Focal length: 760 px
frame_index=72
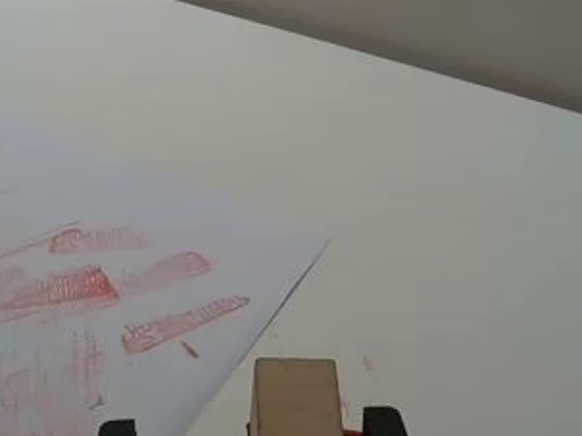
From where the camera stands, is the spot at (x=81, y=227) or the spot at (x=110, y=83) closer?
the spot at (x=81, y=227)

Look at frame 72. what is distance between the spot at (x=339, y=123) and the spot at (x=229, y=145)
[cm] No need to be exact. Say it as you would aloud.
five centimetres

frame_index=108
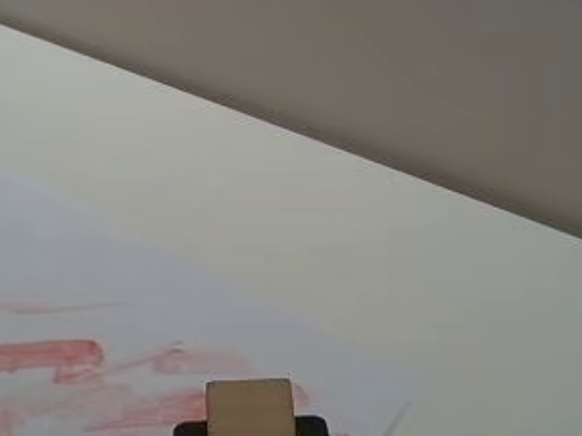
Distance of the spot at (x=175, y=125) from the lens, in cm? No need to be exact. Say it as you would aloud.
forty centimetres

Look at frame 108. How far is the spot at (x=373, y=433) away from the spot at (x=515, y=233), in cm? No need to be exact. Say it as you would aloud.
fourteen centimetres

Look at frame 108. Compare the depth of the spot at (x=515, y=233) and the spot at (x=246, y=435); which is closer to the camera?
the spot at (x=246, y=435)

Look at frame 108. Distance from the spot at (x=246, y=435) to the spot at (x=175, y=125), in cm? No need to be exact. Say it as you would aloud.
twenty-seven centimetres

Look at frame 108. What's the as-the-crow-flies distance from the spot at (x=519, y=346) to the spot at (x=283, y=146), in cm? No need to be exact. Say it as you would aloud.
sixteen centimetres

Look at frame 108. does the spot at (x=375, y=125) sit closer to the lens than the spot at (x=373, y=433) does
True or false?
false

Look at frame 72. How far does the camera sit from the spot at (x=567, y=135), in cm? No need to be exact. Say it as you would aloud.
thirty-two centimetres

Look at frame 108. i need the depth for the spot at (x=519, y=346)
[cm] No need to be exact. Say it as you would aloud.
thirty centimetres

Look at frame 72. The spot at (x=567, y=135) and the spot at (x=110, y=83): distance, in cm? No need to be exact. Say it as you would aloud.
nineteen centimetres

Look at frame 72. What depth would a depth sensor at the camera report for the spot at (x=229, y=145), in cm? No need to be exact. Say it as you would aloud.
thirty-one centimetres

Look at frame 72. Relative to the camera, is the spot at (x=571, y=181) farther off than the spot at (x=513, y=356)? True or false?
true

